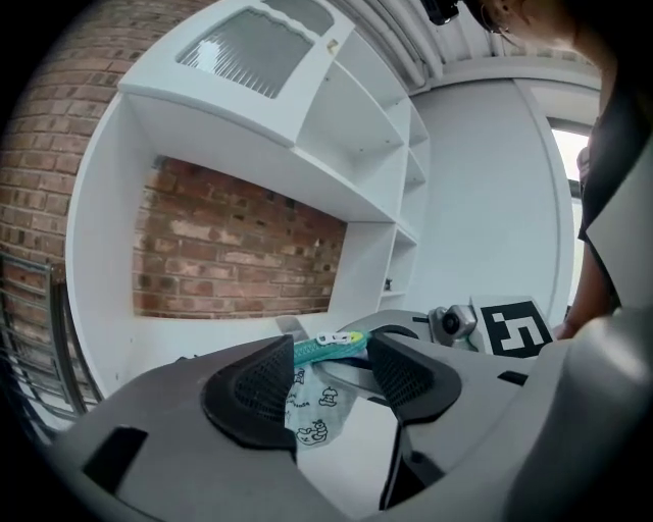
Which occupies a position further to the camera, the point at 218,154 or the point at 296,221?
the point at 296,221

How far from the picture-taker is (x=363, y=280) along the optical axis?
1.856ft

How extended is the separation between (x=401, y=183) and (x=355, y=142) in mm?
263

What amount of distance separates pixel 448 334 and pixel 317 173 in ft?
1.084

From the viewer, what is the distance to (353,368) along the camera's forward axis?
4.04 inches

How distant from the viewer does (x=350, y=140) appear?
1.751 feet

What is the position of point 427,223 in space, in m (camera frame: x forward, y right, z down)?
(0.701, 0.482, -0.184)

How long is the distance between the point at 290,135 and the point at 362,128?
0.424 metres

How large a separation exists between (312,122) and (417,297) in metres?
0.887

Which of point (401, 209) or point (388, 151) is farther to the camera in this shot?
point (401, 209)

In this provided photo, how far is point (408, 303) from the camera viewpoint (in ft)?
2.346

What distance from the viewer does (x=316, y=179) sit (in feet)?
1.052

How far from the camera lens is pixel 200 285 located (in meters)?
0.400

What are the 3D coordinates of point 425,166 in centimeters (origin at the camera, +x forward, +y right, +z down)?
(68.4, 50.8, -50.5)

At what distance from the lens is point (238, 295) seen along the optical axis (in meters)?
0.490

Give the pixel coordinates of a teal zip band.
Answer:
(329, 348)

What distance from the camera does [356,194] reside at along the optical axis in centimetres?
35.6

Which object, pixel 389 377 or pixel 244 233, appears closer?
pixel 389 377
